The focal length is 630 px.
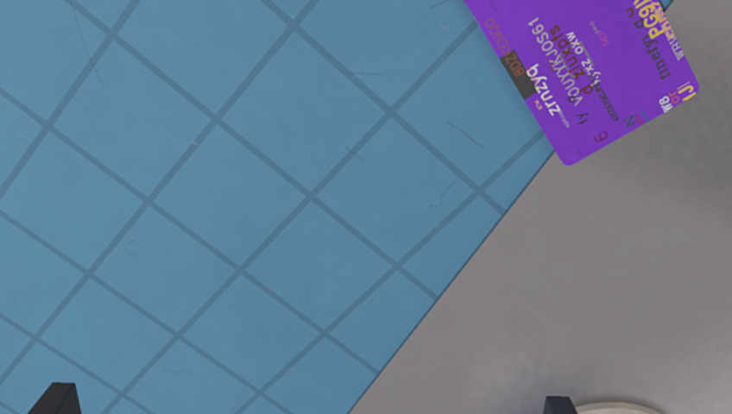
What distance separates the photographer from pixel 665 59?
0.734ft

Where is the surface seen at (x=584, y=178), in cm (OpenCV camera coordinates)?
(8.4, -1.1, 24.5)

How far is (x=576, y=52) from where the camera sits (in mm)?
224

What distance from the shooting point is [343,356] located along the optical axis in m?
0.289

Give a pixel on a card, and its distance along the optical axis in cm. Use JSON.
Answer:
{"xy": [588, 65], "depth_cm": 22.6}

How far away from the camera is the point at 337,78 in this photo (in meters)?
0.235

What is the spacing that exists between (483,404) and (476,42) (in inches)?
6.52

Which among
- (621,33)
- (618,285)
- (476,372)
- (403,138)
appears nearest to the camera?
(621,33)

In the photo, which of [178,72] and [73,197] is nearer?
[178,72]

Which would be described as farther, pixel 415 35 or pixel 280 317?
pixel 280 317

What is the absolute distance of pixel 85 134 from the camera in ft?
0.817

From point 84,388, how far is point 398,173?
0.187 m

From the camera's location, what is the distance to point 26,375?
0.303 meters

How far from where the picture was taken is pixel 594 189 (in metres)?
0.246

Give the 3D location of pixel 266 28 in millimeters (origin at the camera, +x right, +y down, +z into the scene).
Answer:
(-36, -64, 229)

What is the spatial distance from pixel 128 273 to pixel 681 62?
0.771 ft

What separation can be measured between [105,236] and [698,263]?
0.246 metres

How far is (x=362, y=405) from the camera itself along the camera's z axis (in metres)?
0.298
